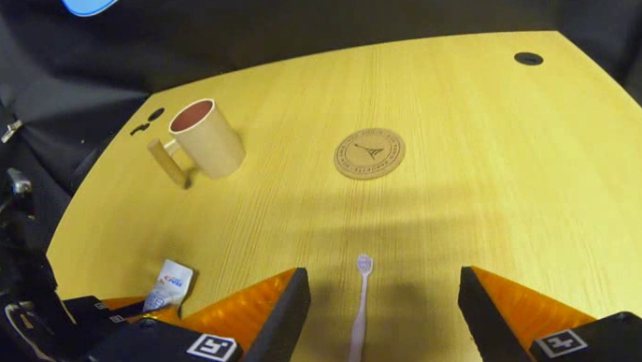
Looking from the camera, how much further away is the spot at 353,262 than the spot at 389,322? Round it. approx. 5 cm
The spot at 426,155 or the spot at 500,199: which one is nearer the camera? the spot at 500,199
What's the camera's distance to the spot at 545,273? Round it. approx. 21 cm
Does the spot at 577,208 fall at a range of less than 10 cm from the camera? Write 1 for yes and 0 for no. 0
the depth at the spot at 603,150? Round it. approx. 25 cm
